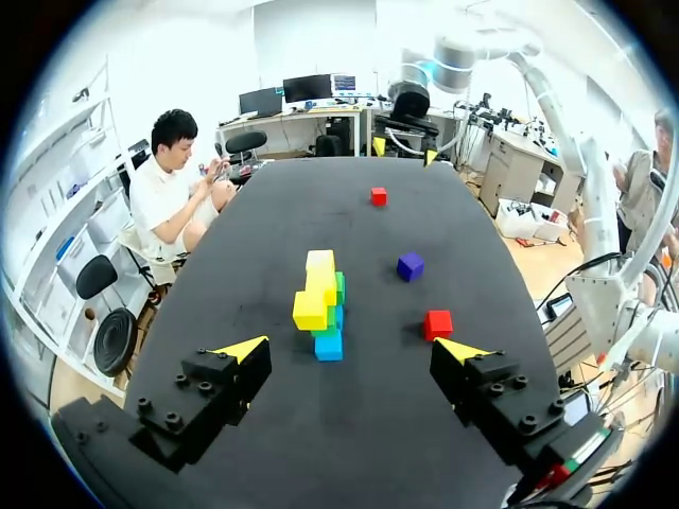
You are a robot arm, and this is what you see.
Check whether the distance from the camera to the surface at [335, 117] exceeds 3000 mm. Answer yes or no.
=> no
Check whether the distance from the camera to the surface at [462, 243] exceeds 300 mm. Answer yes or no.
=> yes
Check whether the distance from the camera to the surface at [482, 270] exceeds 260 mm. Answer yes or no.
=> yes
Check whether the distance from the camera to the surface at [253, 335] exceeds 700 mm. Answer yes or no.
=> no
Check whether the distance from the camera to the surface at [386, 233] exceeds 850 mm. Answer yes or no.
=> no
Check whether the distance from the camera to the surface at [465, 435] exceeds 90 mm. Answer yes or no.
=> yes
